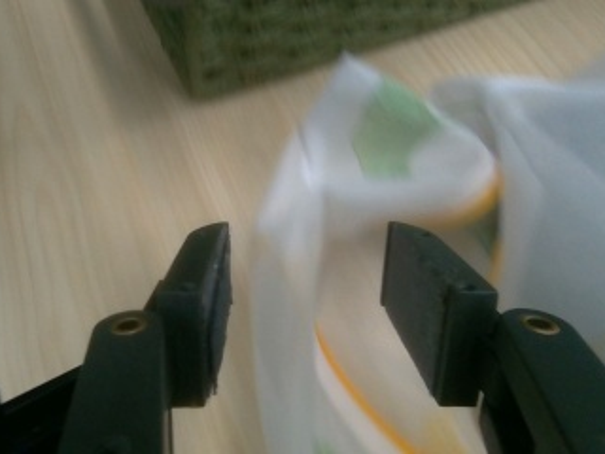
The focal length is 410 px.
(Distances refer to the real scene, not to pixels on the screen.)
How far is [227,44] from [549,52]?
20.6 centimetres

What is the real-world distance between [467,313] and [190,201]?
5.78 inches

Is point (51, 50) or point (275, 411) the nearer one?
point (275, 411)

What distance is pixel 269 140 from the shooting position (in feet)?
0.69

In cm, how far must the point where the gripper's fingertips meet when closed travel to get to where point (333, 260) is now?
8.0

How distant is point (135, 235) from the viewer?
0.586 feet

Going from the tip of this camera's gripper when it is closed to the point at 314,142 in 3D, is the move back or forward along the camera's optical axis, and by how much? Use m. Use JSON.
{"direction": "forward", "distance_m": 0.031}

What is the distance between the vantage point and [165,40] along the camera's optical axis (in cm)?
20.2

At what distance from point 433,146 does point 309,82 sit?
4.35 inches

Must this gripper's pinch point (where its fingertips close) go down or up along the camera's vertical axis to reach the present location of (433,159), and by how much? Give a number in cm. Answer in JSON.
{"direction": "up", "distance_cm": 2.8}

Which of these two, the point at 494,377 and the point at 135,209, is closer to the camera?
the point at 494,377

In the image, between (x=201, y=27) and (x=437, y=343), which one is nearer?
(x=437, y=343)

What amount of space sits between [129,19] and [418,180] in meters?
0.19

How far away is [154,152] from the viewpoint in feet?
0.65

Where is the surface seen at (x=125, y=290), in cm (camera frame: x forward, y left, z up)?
(16.9, 7.5, -2.7)

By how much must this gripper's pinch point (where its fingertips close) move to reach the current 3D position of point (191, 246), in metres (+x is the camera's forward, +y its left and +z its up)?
(-0.025, 0.024, 0.002)

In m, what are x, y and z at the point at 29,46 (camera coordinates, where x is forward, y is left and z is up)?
(0.207, 0.146, 0.097)

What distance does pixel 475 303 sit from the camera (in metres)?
0.07

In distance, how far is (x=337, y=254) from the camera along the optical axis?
0.19 meters

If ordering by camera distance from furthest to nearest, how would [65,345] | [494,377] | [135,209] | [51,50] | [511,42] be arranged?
[511,42], [51,50], [135,209], [65,345], [494,377]

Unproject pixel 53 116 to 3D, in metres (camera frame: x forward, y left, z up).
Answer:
(0.195, 0.124, 0.055)

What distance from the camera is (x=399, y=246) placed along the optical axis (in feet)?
0.30

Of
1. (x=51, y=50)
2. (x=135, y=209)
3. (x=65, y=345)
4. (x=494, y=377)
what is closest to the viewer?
(x=494, y=377)

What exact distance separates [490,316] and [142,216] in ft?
0.51

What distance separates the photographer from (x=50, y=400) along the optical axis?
2.38 inches

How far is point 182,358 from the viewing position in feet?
0.23

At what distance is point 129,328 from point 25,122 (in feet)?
0.59
